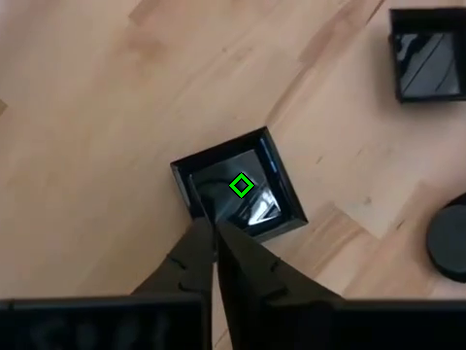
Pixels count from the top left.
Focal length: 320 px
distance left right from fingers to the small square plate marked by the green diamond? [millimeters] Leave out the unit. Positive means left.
-21
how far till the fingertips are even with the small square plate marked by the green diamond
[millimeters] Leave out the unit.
80
